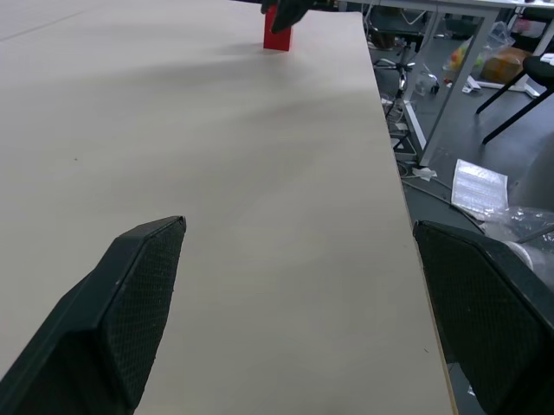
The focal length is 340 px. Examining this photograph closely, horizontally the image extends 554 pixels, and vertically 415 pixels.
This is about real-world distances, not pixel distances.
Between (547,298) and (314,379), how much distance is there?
0.073 metres

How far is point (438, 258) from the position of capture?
8.9 cm

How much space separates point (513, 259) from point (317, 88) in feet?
0.918

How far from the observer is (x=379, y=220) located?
0.183m

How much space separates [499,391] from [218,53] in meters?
0.399

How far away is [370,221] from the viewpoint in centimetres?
18.2

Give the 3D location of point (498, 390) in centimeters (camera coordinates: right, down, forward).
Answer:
(4.2, 3.5, 6.4)

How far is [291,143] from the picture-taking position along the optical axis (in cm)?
23.9

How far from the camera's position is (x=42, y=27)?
42.9 cm

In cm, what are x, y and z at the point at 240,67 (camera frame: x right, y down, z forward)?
(-3.8, -14.6, 35.2)

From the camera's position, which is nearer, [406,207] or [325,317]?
[325,317]

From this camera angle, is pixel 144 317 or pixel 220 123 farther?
pixel 220 123

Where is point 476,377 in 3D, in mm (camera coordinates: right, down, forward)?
(41, 35, 70)

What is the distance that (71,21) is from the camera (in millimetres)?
458

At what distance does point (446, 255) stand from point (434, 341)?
62 millimetres

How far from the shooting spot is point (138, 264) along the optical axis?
68 mm

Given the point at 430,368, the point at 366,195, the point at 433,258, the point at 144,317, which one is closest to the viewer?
the point at 144,317

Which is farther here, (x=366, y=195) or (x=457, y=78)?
(x=457, y=78)

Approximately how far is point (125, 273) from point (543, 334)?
0.244 feet

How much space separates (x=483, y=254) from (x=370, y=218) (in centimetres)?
11.3

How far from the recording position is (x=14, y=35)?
15.58 inches

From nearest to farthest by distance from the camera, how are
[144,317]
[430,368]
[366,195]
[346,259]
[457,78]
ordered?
1. [144,317]
2. [430,368]
3. [346,259]
4. [366,195]
5. [457,78]

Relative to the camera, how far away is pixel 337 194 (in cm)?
19.7
